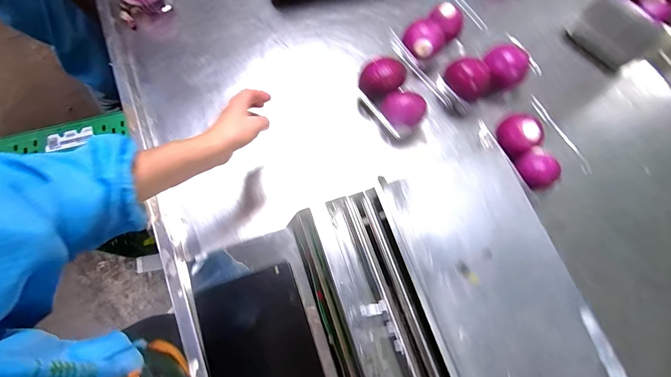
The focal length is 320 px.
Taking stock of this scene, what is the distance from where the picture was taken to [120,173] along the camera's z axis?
1.049 ft

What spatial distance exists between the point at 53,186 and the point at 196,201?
11.05 inches

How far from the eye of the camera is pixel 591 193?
0.628 metres

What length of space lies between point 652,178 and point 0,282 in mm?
925

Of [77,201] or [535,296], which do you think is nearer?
[77,201]

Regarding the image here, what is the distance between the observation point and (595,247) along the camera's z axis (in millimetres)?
576

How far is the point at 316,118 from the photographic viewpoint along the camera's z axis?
641 mm

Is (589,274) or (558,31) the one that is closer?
(589,274)

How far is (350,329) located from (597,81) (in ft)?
2.564

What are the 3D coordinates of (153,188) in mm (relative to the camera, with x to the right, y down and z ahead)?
(-207, 0, 369)

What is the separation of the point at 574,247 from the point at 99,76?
1.214 m

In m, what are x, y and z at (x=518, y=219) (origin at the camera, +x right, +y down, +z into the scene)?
(0.254, 0.044, 0.449)

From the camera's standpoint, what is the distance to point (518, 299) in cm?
38.1

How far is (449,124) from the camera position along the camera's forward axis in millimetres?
624

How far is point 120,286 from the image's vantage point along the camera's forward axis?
125.8 centimetres

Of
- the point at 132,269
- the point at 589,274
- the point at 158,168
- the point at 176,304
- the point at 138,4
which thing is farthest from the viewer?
the point at 132,269

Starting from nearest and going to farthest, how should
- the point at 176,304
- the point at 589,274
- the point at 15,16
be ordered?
1. the point at 176,304
2. the point at 589,274
3. the point at 15,16

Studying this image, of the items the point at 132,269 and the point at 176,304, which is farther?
the point at 132,269

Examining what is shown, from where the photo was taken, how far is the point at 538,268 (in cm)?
40.1

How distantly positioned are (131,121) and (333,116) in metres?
0.362

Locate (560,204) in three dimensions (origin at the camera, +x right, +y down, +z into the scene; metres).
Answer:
(0.434, 0.031, 0.625)

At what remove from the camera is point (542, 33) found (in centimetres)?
73.3

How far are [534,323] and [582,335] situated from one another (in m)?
0.051
